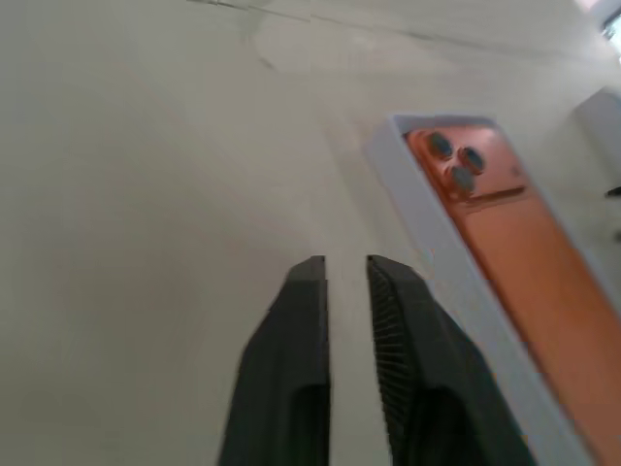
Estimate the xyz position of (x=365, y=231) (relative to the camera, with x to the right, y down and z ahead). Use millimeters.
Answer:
(24, -1, 177)

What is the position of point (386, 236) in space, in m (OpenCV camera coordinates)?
(0.035, 0.001, 0.182)

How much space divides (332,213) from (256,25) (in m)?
0.12

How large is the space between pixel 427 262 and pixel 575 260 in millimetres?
95

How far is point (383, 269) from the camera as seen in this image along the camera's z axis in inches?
3.35

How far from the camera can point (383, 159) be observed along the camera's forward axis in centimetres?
19.8

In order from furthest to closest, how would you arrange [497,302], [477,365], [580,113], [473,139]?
[580,113] > [473,139] > [497,302] > [477,365]

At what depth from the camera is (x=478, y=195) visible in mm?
196

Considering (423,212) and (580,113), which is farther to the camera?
(580,113)

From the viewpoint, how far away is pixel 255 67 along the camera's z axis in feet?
0.65

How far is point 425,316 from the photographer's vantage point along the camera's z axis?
68mm

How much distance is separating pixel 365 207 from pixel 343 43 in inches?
5.10

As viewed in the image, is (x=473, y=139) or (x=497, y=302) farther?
(x=473, y=139)

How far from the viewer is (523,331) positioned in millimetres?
162

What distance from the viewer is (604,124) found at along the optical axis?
0.37 metres

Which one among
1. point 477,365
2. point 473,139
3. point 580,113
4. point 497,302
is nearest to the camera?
point 477,365

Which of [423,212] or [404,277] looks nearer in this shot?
[404,277]

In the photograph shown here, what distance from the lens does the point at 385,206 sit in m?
0.19

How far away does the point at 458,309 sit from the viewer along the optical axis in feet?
0.57

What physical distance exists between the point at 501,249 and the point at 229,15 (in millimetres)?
190

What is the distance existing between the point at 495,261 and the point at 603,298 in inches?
3.22

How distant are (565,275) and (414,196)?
9.3 centimetres

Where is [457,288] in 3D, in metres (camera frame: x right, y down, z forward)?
(0.066, 0.025, 0.174)
